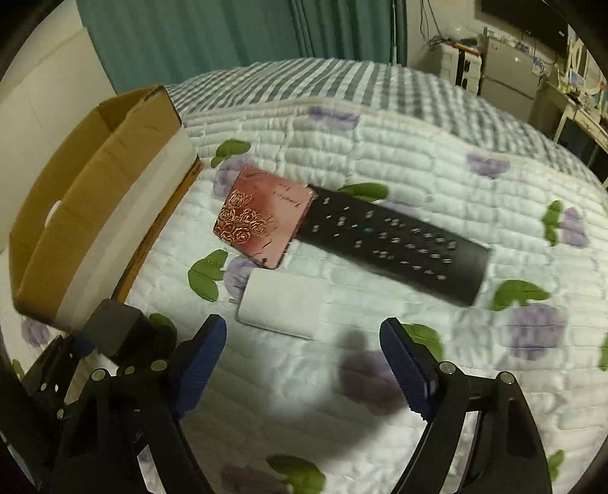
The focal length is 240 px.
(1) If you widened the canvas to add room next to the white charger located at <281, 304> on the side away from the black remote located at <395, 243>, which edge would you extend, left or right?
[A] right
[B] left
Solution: B
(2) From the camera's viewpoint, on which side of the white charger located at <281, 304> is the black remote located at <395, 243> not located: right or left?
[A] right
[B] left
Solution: B
